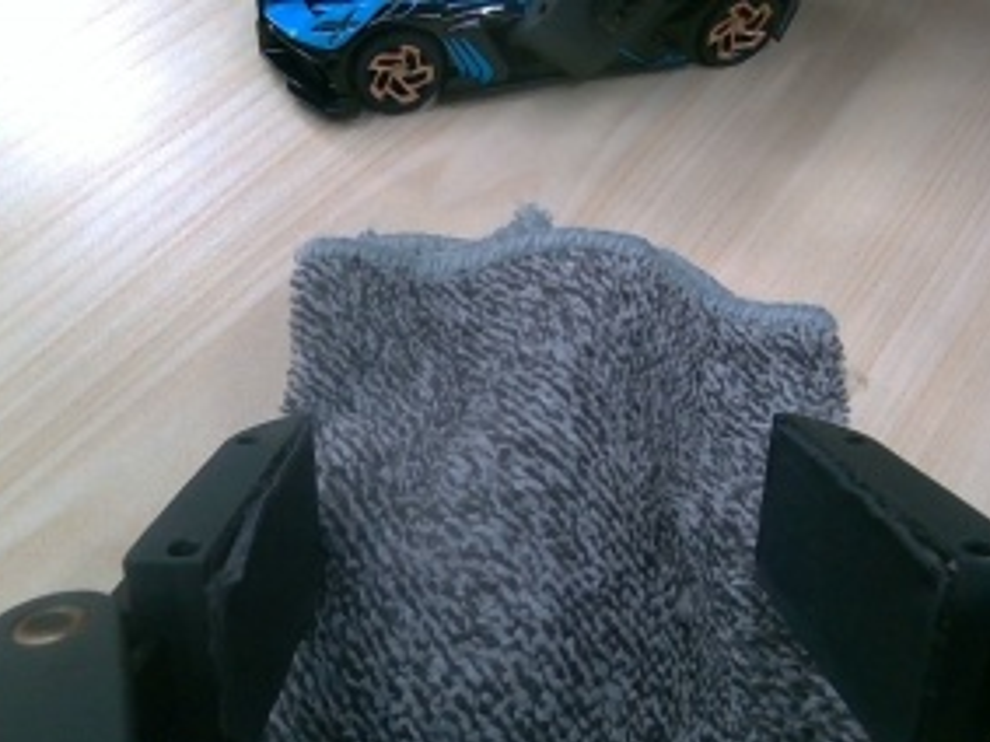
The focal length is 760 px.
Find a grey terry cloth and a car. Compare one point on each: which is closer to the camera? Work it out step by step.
Grey terry cloth: at (554, 687), depth ~ 8.9 cm
Car: at (379, 57), depth ~ 18.4 cm
Comparison: 8.9 < 18.4
Closer: grey terry cloth
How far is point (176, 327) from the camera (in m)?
0.167
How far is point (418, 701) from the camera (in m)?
0.088
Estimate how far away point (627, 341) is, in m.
0.122
